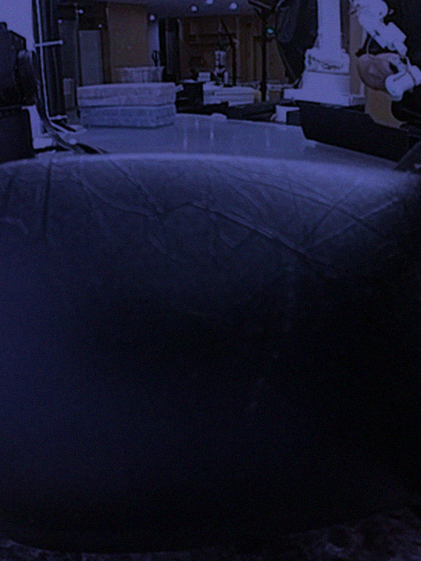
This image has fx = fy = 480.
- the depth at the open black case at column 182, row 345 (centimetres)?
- ~7.1 centimeters
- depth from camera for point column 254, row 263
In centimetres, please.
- ~7.5 centimeters
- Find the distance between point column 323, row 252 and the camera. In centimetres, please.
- ~7.7 centimeters
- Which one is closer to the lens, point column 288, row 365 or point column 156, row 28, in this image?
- Point column 288, row 365
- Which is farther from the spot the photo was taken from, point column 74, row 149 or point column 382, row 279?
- Point column 74, row 149
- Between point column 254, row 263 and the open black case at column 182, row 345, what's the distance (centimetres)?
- ~1.7 centimeters
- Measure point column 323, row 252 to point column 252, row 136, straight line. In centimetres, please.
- ~57.9 centimeters
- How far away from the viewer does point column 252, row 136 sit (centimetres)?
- ~62.3 centimeters
